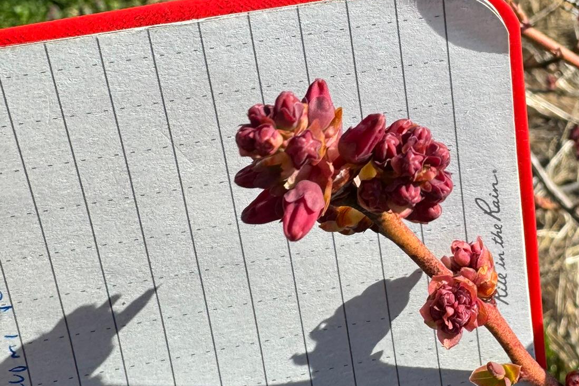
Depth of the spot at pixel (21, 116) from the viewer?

205 millimeters.

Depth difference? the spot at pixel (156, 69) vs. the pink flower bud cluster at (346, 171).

35 millimeters.

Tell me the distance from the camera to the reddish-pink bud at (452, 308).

178 millimeters.

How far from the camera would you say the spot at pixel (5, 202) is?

210 millimeters.

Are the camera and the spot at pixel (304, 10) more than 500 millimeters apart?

No.

